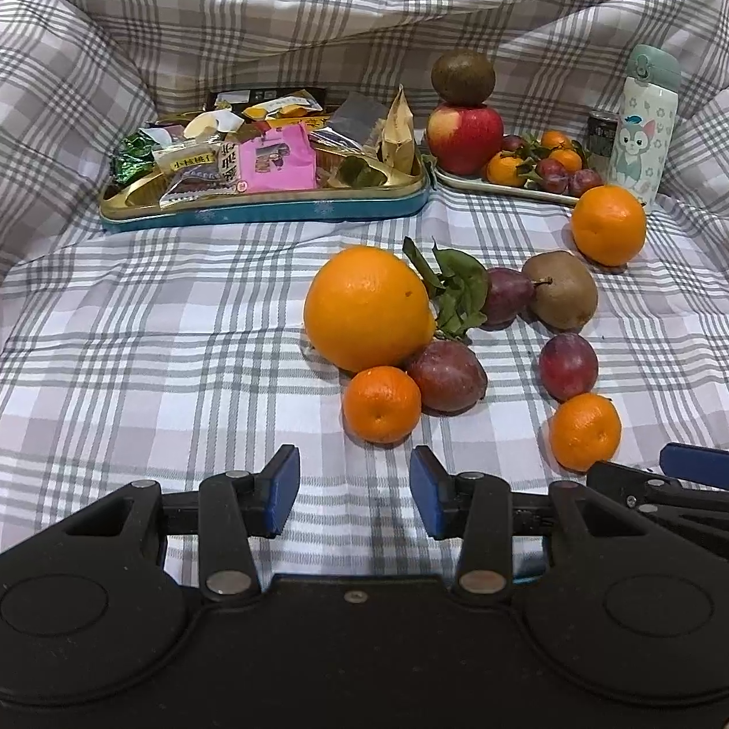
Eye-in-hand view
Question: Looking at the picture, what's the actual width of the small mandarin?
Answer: Best guess: 0.040 metres.

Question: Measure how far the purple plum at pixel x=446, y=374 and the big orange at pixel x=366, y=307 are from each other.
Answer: They're about 0.054 metres apart.

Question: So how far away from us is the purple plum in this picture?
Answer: Somewhere near 0.220 metres.

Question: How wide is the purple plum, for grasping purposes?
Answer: Roughly 0.035 metres.

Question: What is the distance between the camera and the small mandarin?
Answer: Estimated at 0.207 metres.

